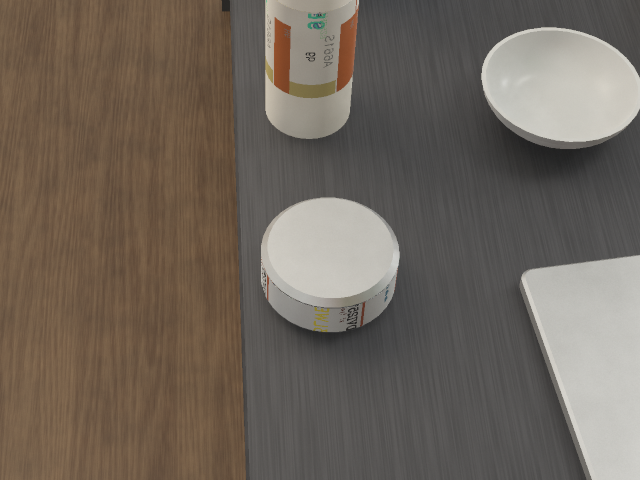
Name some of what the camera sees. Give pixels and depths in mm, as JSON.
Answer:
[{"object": "can", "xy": [329, 264], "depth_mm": 727}]

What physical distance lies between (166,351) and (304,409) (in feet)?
3.154

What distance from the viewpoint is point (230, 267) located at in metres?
1.736

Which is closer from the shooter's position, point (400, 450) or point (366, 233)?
point (400, 450)

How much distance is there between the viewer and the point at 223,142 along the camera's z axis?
1.884 m

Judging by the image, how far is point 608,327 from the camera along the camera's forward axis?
0.735m

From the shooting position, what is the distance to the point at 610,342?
0.728 metres

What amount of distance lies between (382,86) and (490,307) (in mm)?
202

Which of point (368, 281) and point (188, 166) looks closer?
point (368, 281)

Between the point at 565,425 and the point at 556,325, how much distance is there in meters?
0.063

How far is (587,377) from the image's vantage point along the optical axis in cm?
71.2

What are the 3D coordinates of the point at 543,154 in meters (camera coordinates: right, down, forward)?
(0.155, -0.059, 0.837)

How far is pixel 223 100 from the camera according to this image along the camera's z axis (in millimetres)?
1940

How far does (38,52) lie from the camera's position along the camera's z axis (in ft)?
6.533

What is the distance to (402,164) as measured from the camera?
0.826 m

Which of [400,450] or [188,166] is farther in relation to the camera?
[188,166]

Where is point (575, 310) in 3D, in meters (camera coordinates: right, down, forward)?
(0.157, 0.043, 0.742)
